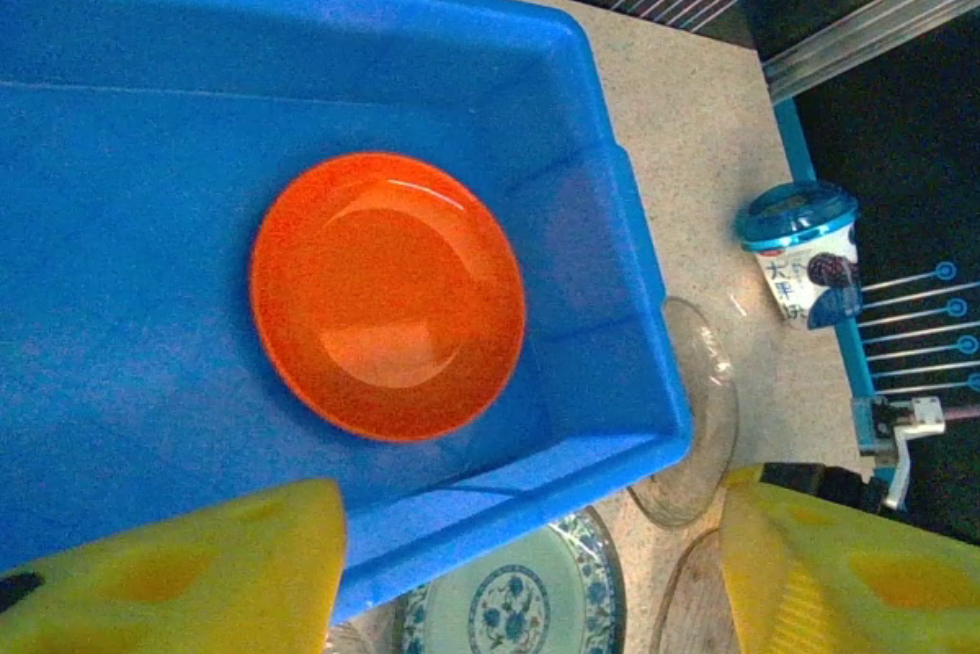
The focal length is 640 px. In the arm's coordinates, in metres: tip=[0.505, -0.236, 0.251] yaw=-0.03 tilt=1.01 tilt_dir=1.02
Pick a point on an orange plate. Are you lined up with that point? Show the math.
Orange plate: pixel (389, 303)
Where the gripper would land if lowered straight down: (191, 509)
Gap right in the image ≈ 0.077 m
Gap up in the image ≈ 0.104 m
Image right, in the arm's axes = (cos(yaw), sin(yaw)) = (cos(-0.03), sin(-0.03)) = (1.000, -0.030)
Image up, in the arm's axes = (-sin(yaw), cos(yaw)) = (0.030, 1.000)
Move = gap right × image right + gap up × image up = 0.077 × (1.000, -0.030) + 0.104 × (0.030, 1.000) = (0.080, 0.102) m
Goal = tip + move = (0.505, -0.236) + (0.080, 0.102) = (0.585, -0.134) m
Distance to move = √(0.080² + 0.102²) = 0.130 m
Lined up (within 0.02 m)? 0.130 ≥ 0.02, so no
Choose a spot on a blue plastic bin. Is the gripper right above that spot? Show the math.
Blue plastic bin: pixel (183, 71)
Where the gripper would land if lowered straight down: (191, 509)
Gap right in the image ≈ -0.041 m
Gap up in the image ≈ 0.185 m
Image right, in the arm's axes = (cos(yaw), sin(yaw)) = (cos(-0.03), sin(-0.03)) = (1.000, -0.030)
Image up, in the arm's axes = (-sin(yaw), cos(yaw)) = (0.030, 1.000)
Move = gap right × image right + gap up × image up = -0.041 × (1.000, -0.030) + 0.185 × (0.030, 1.000) = (-0.035, 0.186) m
Goal = tip + move = (0.505, -0.236) + (-0.035, 0.186) = (0.470, -0.050) m
Distance to move = √((-0.035)² + 0.186²) = 0.189 m
Lined up (within 0.02 m)? 0.189 ≥ 0.02, so no
